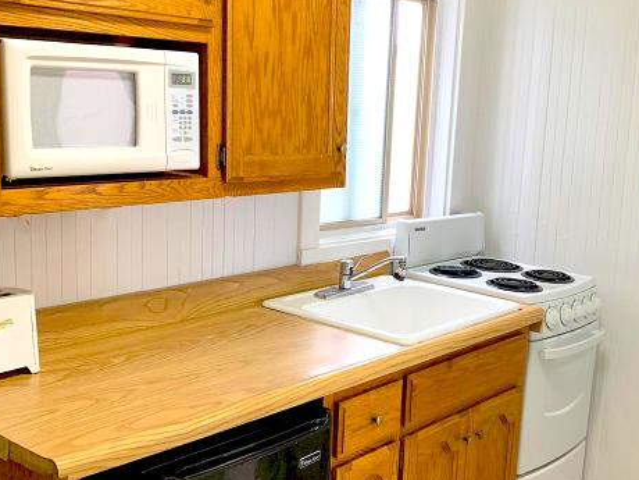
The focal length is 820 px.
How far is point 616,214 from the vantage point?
310 cm

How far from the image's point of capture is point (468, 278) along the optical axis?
2958 mm

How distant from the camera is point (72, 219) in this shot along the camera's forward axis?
82.6 inches

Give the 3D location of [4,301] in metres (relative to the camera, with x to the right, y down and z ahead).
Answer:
(-0.66, 0.13, 1.73)

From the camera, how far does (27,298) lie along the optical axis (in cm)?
177

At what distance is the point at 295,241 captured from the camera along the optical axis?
2.72m

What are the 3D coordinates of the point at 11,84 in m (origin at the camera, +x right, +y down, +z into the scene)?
(-0.59, -0.30, 1.59)

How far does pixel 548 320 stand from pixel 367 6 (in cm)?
130

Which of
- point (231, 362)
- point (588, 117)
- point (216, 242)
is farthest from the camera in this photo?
point (588, 117)

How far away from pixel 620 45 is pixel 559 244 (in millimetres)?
798

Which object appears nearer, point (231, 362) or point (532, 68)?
point (231, 362)

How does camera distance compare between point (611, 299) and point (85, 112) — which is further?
point (611, 299)

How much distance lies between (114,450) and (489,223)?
2.34 m

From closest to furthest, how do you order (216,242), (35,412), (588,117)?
1. (35,412)
2. (216,242)
3. (588,117)

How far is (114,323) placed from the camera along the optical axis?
2153 millimetres

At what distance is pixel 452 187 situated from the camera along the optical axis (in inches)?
132

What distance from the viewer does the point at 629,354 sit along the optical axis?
3.13m

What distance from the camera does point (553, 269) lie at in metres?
3.30

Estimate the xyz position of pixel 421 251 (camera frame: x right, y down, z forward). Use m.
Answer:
(0.39, 0.04, 3.11)

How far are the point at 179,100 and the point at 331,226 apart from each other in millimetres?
1197

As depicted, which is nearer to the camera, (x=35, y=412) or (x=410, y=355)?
(x=35, y=412)

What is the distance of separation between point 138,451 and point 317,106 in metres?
1.13

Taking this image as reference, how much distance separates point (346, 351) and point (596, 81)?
1670mm
